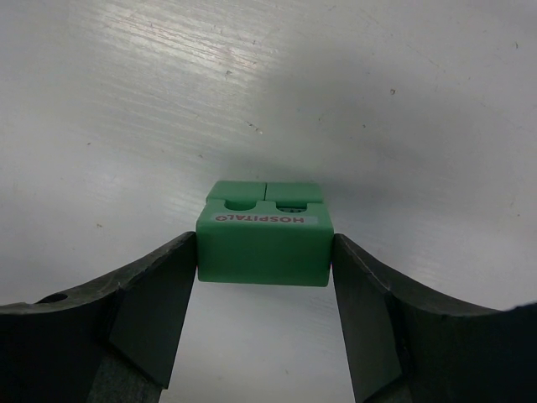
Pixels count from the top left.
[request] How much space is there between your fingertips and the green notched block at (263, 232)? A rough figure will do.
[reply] 0.01 meters
